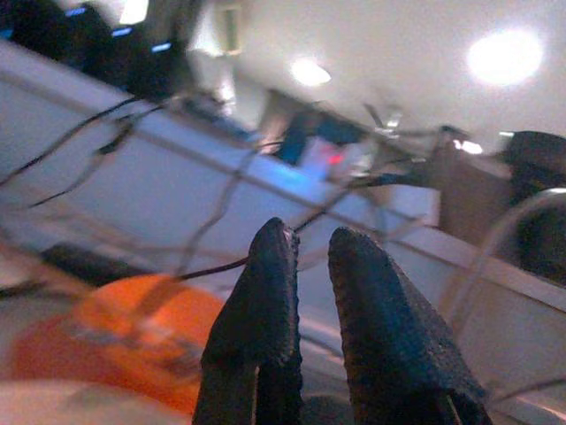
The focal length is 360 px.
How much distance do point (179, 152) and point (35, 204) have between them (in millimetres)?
197

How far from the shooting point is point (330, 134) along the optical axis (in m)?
0.551

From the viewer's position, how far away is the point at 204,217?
0.487m

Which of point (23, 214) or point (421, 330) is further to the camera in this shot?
point (23, 214)

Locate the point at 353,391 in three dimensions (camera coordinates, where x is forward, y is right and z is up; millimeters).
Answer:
(64, 12, -32)

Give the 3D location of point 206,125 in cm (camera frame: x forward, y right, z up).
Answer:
(44.4, -10.1, 11.5)

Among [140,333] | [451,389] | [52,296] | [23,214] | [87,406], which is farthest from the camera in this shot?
[23,214]

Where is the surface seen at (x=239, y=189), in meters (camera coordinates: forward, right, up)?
(0.493, -0.066, 0.038)

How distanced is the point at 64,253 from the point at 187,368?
8.93 inches

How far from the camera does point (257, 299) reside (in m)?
0.069

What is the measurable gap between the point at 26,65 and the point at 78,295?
0.330 metres

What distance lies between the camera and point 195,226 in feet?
1.593

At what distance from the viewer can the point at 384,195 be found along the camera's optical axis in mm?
505

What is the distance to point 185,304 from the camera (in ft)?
1.291

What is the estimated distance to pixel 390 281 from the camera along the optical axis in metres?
0.071

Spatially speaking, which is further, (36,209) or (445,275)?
(445,275)

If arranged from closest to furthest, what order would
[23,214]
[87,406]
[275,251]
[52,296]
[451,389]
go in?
[451,389] → [275,251] → [87,406] → [52,296] → [23,214]

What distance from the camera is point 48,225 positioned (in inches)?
18.08

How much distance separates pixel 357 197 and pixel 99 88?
1.207 feet

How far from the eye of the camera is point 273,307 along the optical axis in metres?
0.067

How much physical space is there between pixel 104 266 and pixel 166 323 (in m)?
0.126

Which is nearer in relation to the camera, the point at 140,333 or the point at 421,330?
the point at 421,330
